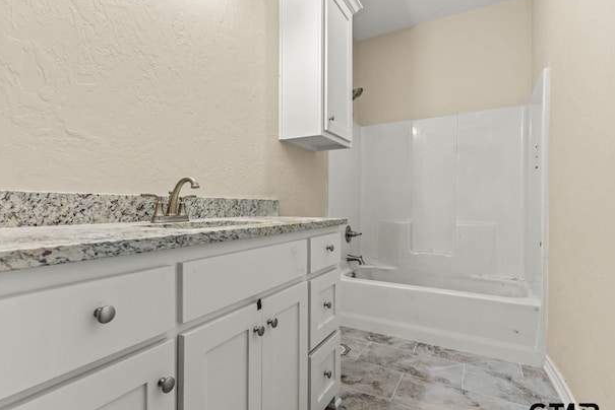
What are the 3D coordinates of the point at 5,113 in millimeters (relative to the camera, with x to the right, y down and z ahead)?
(-758, -231, 789)

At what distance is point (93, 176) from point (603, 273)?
1787 millimetres

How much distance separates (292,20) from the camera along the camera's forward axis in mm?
1765

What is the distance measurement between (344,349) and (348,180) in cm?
153

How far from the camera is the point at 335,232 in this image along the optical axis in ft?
4.68

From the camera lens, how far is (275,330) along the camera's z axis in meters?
0.99

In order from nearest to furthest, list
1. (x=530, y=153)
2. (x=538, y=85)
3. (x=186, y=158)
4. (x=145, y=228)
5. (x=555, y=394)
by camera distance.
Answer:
(x=145, y=228), (x=186, y=158), (x=555, y=394), (x=538, y=85), (x=530, y=153)

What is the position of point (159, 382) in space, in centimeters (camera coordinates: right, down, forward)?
(-29, 35, 62)

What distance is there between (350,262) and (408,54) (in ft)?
6.91

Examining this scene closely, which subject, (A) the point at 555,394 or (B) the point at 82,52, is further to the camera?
(A) the point at 555,394

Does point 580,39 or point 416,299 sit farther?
point 416,299

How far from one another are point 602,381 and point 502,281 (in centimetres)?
150

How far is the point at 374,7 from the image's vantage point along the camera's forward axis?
2.78 meters

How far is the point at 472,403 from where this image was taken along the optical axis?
1522mm

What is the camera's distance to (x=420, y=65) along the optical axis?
3.06m

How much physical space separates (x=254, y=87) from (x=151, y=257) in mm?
1248

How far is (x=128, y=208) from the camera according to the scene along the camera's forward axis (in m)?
1.04

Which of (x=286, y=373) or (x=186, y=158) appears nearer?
(x=286, y=373)

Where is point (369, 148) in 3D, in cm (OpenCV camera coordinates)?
(64, -58, 327)

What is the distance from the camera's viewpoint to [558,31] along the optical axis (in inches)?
67.9

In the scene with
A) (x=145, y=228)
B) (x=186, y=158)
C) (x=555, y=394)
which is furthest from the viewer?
(x=555, y=394)

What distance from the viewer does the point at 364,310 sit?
2401 millimetres

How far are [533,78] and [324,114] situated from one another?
6.34 ft
